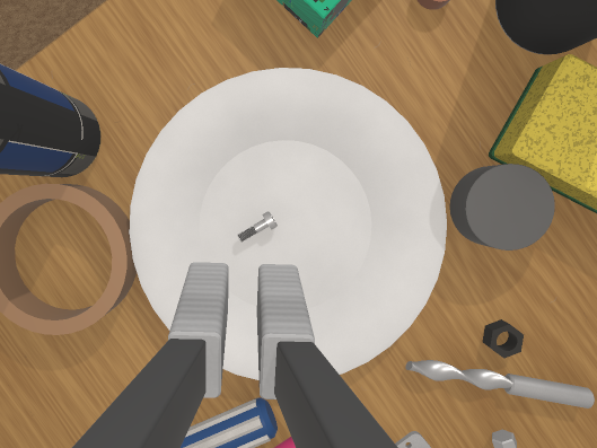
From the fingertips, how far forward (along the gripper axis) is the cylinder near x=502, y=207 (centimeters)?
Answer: That'd be 13.8 centimeters.
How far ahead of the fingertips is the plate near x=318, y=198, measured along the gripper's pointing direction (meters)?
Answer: 0.163 meters ahead.
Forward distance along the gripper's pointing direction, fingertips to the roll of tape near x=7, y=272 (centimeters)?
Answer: About 15.2 centimeters, forward only.
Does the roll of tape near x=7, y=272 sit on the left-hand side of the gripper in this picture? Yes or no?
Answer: yes
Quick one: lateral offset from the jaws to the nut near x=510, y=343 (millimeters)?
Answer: My estimate is 169 millimeters to the right.
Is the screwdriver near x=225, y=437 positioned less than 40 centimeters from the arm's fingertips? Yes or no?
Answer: yes
